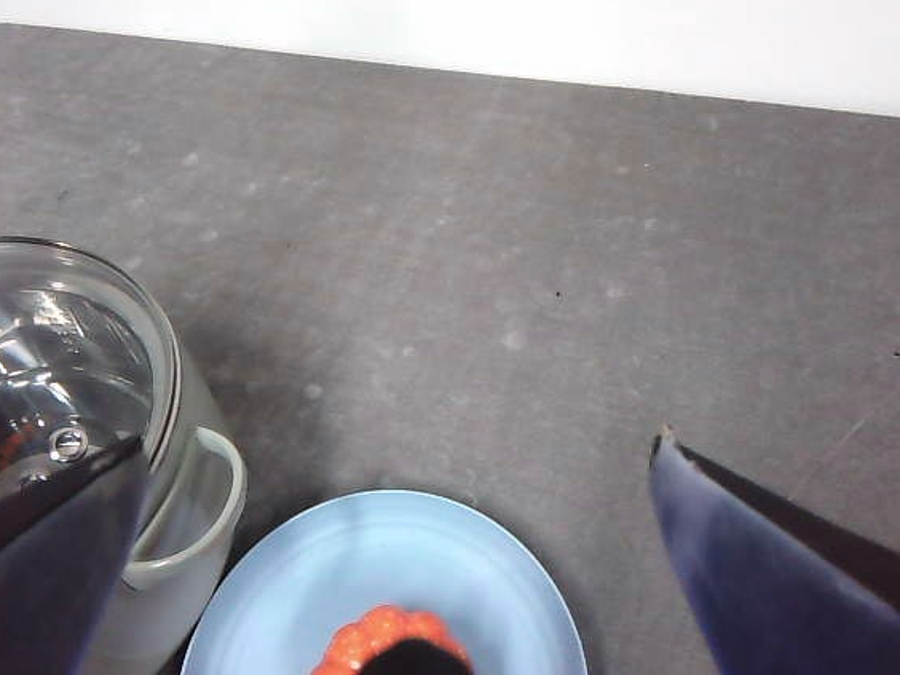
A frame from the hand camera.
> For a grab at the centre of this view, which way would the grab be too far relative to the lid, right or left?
Right
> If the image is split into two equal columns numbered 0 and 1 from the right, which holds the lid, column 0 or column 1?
Column 1
